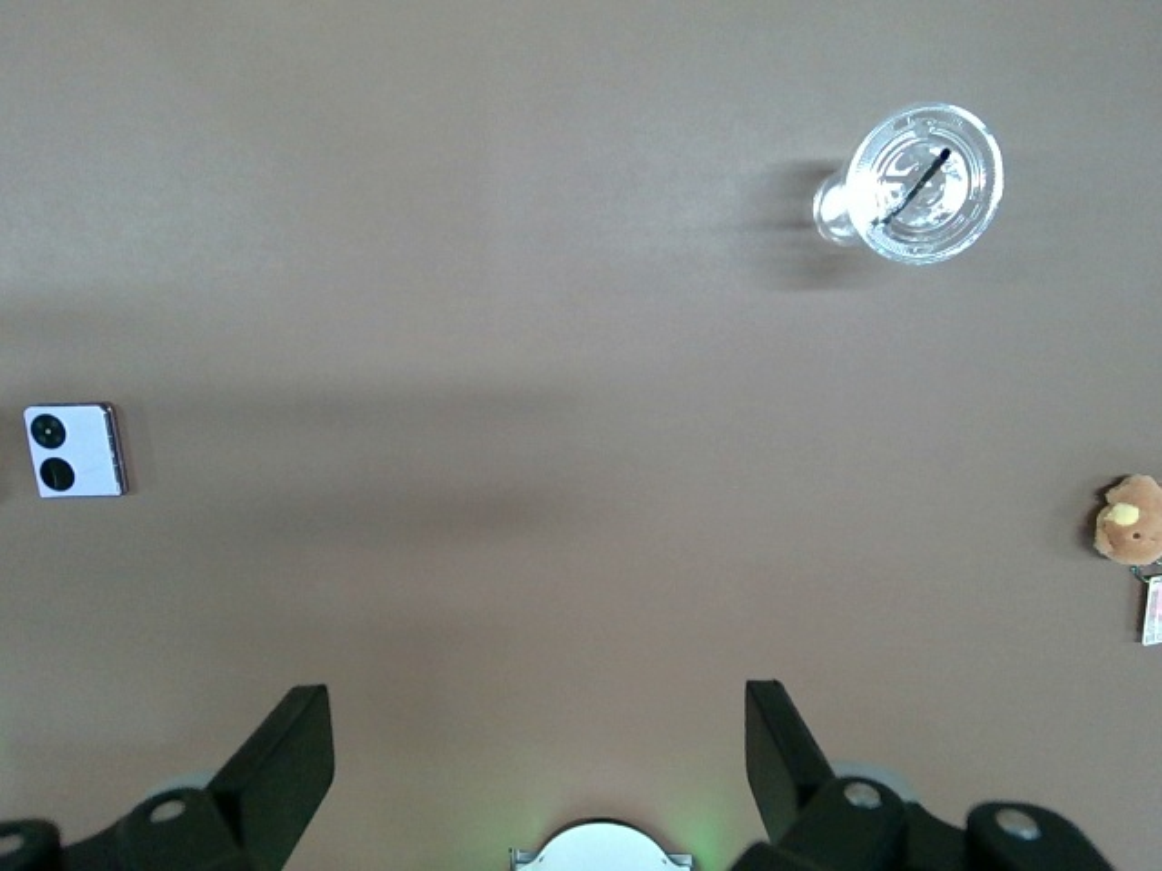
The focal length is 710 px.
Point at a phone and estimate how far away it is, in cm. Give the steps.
Location: (75, 452)
Edges: (73, 403), (76, 495)
Span in the image = √((76 - 73)² + (495 - 403)²) = 92 px
Physical span ≈ 8.6 cm
Distance = focal length · physical span / span in the image = 710 · 8.6 / 92 = 66.4 cm
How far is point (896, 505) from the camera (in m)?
0.627
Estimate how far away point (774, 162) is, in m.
0.568
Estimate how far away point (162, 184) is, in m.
0.588
